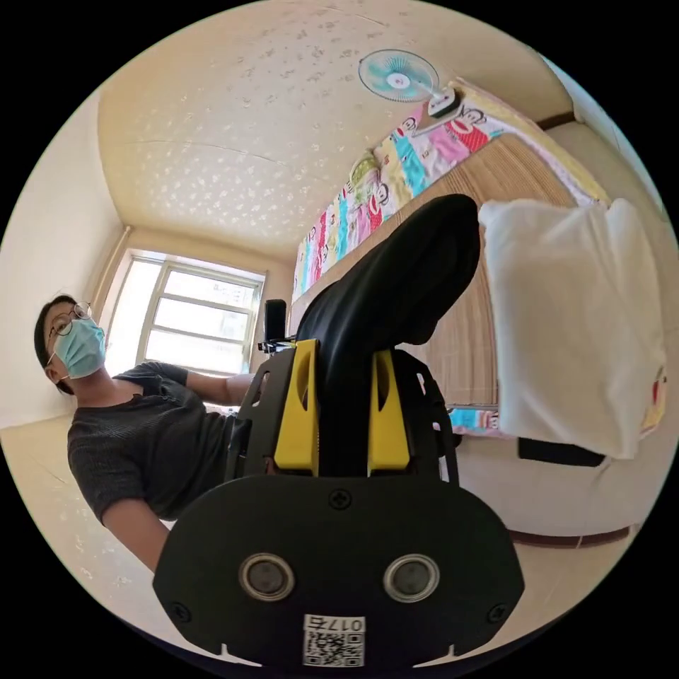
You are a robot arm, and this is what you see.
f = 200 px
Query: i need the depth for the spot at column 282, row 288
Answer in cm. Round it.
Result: 212 centimetres
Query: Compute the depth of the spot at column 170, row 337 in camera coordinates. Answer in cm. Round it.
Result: 168 centimetres
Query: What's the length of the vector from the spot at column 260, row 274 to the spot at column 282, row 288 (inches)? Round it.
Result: 12 inches
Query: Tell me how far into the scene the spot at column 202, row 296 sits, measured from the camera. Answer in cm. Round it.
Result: 188 centimetres
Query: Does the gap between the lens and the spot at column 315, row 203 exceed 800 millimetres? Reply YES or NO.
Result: YES
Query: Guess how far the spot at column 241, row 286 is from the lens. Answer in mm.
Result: 2079 millimetres
